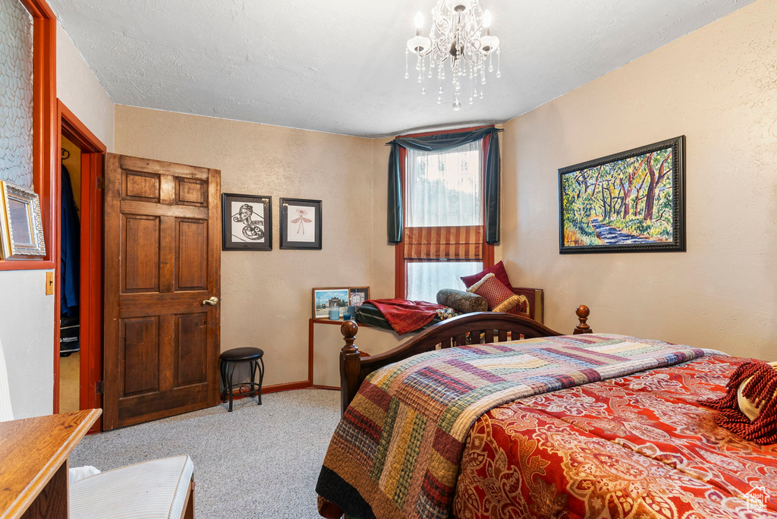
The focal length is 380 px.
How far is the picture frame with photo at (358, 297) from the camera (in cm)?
412.5
